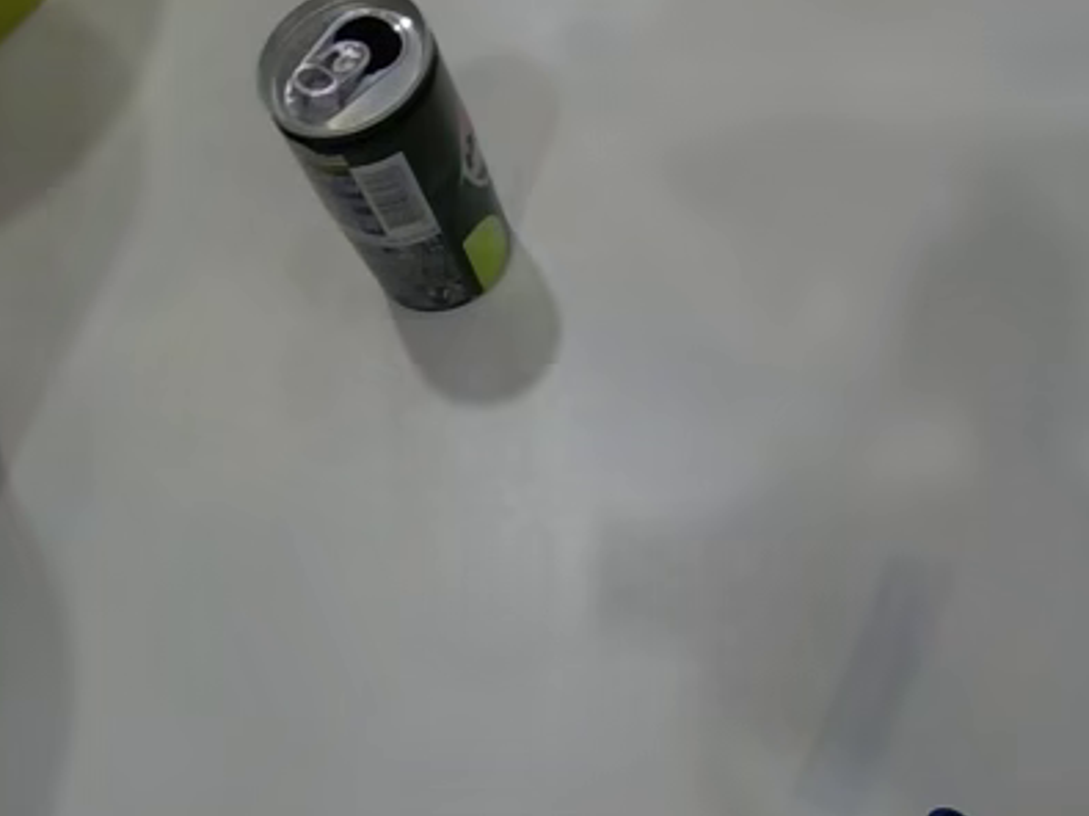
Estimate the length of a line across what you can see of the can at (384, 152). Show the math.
Actual size ≈ 5.1 cm
Edges: (314, 188), (465, 113)
Size in the image = √((465 - 314)² + (188 - 113)²) = 169 px
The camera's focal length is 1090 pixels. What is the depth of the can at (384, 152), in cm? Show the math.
Depth = focal length × actual size / size in the image = 1090 × 5.1 / 169 = 32.9 cm
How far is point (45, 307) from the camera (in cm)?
43.4
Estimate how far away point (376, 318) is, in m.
0.40
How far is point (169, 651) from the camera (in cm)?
37.7
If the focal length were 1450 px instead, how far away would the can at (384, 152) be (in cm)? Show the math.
Depth = focal length × actual size / size in the image = 1450 × 5.1 / 169 = 43.8 cm
